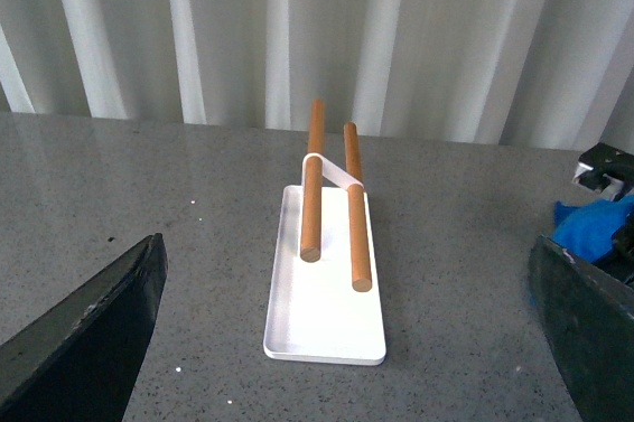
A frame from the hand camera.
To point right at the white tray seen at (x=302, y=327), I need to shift 0.8 cm to the left and 27.0 cm down.
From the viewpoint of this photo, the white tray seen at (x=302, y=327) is 41.1 cm away.
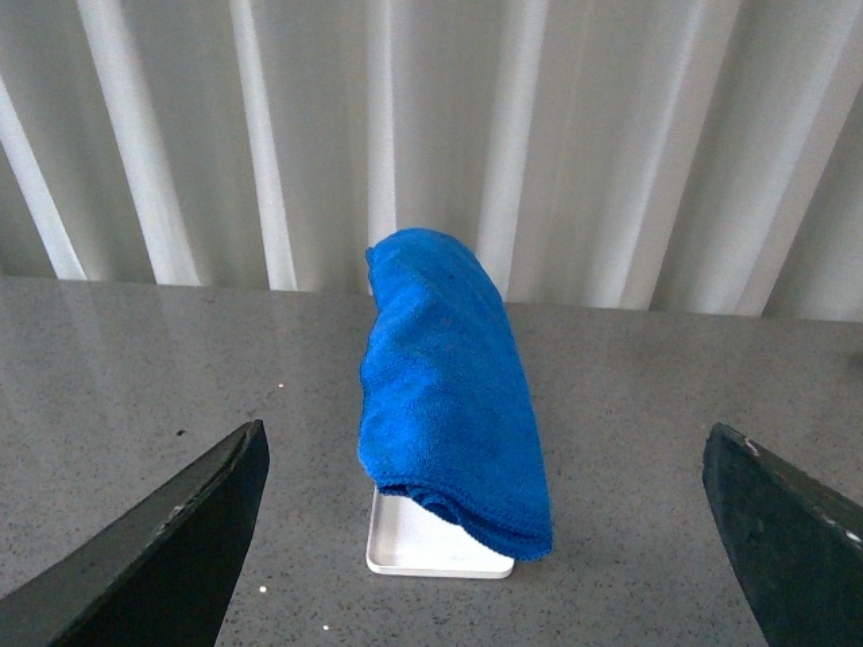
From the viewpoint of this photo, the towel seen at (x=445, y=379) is 33.4 cm away.
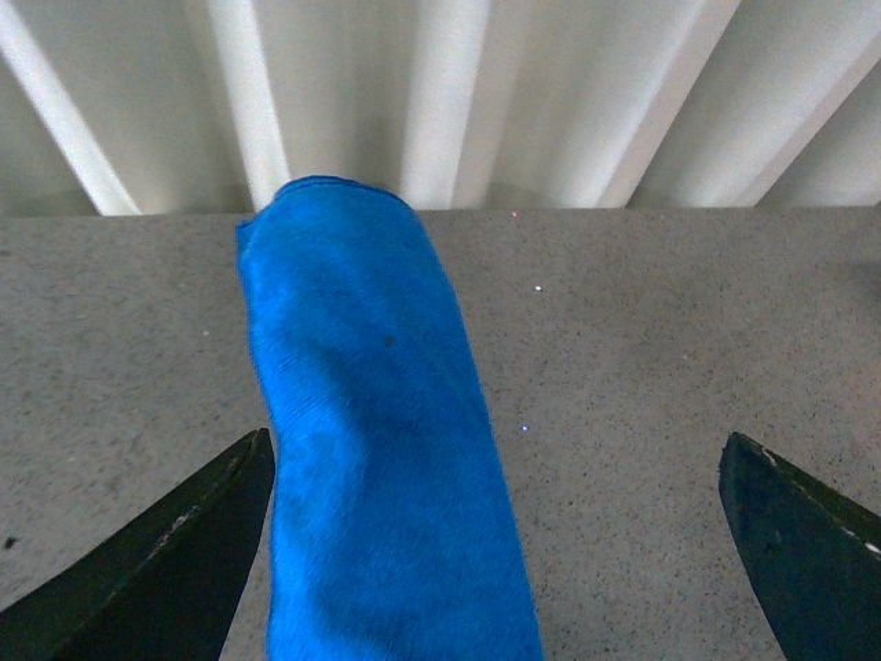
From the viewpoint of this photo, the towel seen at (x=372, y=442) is 25.0 cm away.
